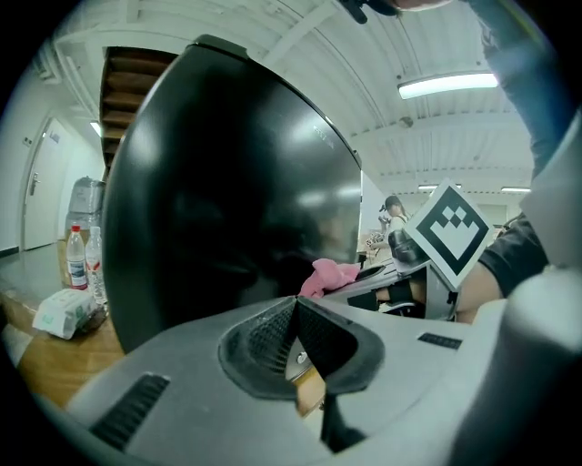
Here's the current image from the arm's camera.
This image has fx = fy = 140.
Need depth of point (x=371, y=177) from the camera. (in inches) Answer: Around 125.1 in.
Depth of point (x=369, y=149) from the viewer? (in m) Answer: I'd estimate 2.410 m.
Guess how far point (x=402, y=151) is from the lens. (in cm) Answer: It's about 215.8 cm away.
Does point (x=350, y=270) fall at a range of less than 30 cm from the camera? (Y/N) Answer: Y
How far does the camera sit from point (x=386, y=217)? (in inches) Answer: I'd say 56.3 in.
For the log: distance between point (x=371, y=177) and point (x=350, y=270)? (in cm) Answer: Approximately 383.7 cm.
